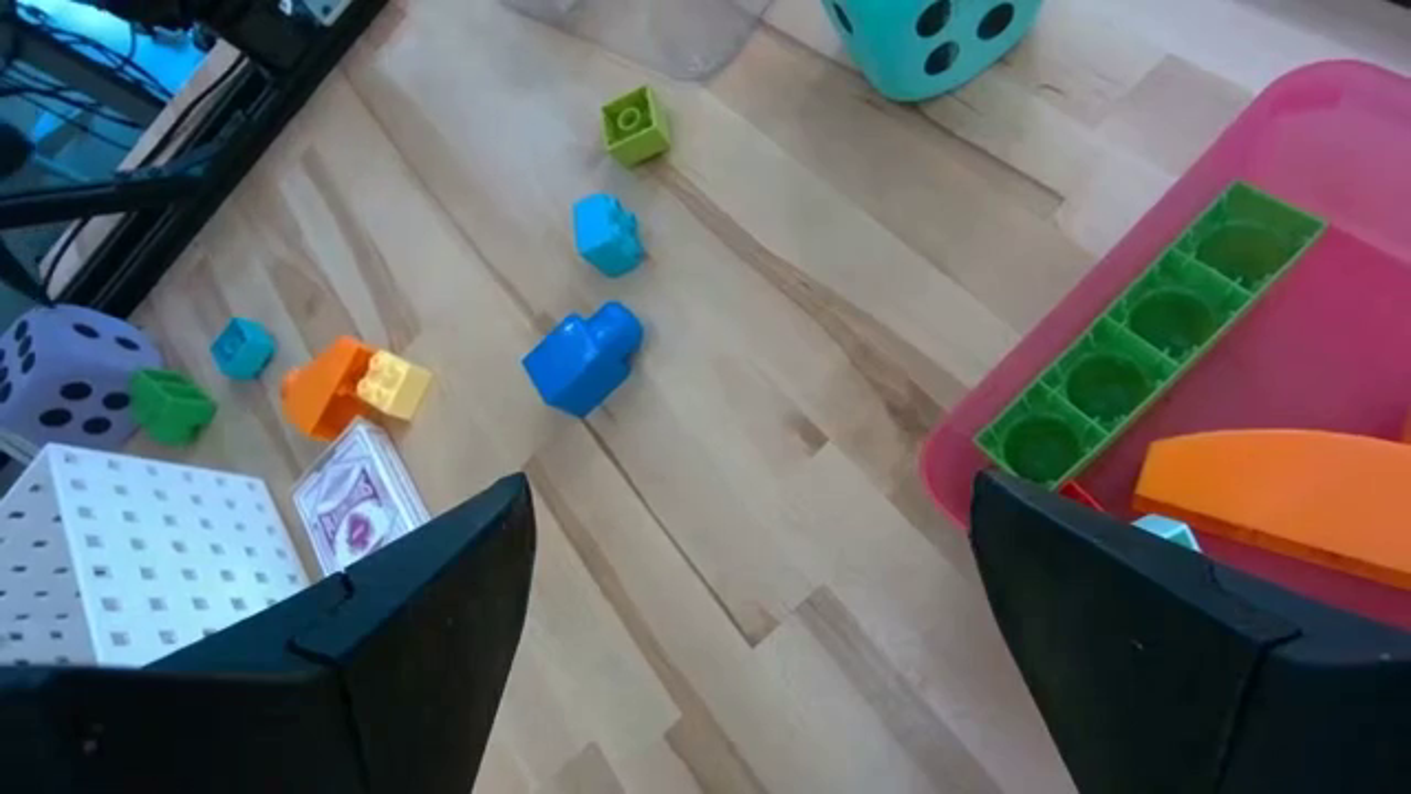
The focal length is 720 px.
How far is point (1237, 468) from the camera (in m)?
0.226
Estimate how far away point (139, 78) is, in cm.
145.2
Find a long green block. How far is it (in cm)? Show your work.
Location: (1125, 331)
Edge pixels: (1116, 299), (1184, 368)
Apparent span = √((1184 − 1116)² + (368 − 299)²) = 97 px
Actual span ≈ 3.2 cm
Depth = focal length × actual span ÷ apparent span = 720 × 3.2 ÷ 97 = 23.8 cm
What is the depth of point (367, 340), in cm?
47.2
